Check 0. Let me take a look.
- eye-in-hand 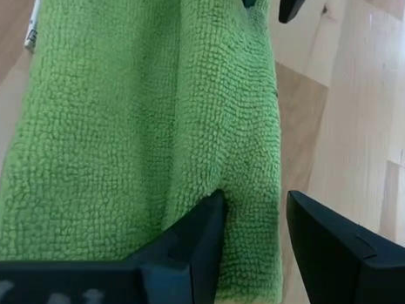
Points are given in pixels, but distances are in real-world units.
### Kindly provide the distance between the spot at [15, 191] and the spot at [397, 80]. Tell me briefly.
About 20.7 cm, straight-line.

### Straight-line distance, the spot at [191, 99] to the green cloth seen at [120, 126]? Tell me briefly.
Around 3.2 cm.

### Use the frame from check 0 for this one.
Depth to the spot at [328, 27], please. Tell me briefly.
About 16.9 cm from the camera.

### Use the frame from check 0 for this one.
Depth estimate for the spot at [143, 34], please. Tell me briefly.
Around 13.7 cm.

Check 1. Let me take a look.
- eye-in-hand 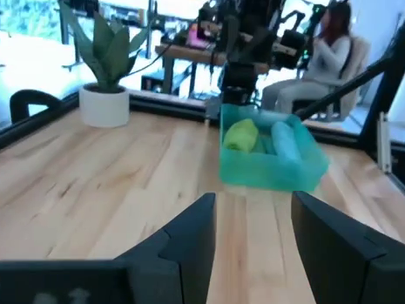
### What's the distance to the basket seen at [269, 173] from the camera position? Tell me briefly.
Somewhere near 45.6 cm.

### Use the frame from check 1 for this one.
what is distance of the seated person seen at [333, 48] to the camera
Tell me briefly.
It's about 212.2 cm away.

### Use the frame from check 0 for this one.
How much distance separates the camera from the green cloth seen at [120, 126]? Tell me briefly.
Somewhere near 12.1 cm.

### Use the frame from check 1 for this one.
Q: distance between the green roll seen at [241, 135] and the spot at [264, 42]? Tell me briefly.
16.9 cm

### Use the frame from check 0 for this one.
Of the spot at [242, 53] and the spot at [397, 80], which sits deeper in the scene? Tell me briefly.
I think the spot at [397, 80].

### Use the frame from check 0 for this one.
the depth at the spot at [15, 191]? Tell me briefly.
10.1 cm, roughly.

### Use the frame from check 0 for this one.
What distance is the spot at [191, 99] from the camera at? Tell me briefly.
Its depth is about 11.3 cm.

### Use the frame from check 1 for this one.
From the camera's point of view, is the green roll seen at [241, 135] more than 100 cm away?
No

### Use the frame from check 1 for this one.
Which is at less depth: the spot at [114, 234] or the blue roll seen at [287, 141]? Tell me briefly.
The spot at [114, 234] is closer to the camera.

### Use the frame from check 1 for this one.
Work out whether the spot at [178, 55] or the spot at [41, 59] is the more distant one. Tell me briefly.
The spot at [41, 59], I'd say.

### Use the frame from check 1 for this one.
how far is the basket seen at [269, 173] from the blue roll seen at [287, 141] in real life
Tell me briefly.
Roughly 12.3 cm in a straight line.

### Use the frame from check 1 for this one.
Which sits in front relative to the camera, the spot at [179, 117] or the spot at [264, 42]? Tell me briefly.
the spot at [264, 42]

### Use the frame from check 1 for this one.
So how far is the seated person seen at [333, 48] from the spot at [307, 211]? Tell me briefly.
approx 241.0 cm

